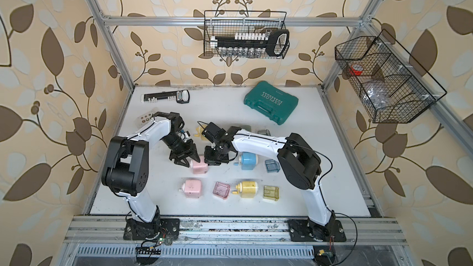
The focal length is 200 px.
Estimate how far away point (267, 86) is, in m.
1.18
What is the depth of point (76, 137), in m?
0.81
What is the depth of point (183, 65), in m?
1.15
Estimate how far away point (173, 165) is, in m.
0.81
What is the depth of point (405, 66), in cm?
70.9
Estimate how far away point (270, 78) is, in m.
1.22
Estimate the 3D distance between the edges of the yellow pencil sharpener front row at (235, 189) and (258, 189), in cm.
8.8
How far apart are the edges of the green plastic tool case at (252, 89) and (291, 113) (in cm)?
25.0
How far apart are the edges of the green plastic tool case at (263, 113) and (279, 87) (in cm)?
18.0
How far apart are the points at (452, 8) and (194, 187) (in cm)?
100.6
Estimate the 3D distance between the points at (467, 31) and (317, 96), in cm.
66.2
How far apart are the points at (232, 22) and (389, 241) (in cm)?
104.9
